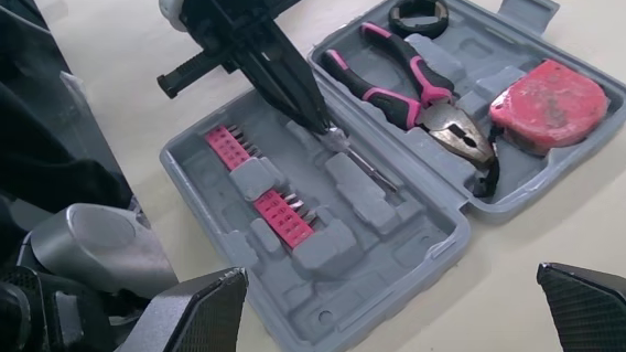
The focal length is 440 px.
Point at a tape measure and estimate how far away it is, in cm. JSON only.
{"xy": [546, 92], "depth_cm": 26.3}
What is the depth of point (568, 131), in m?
0.243
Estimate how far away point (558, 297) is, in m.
0.095
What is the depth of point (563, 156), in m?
0.244
